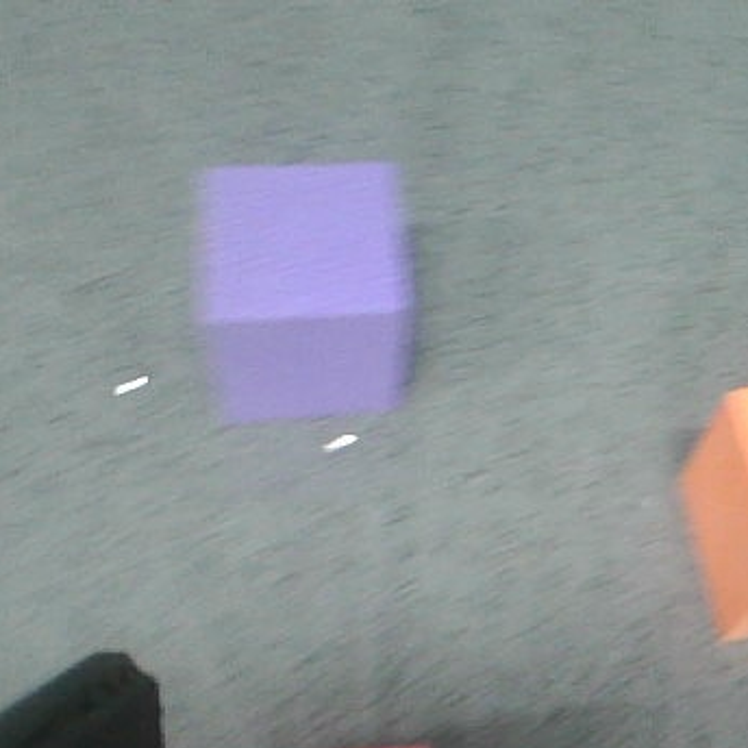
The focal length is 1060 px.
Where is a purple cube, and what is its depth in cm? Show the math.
Position in the image: (305, 309)
Endpoints: (301, 165), (308, 417)
Size in the image = √((308 − 301)² + (417 − 165)²) = 252 px
Physical size ≈ 8.3 cm
Depth = focal length × physical size / size in the image = 1060 × 8.3 / 252 = 34.9 cm
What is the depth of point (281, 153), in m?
0.428
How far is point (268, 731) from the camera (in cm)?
32.0
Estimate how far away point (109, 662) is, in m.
0.098
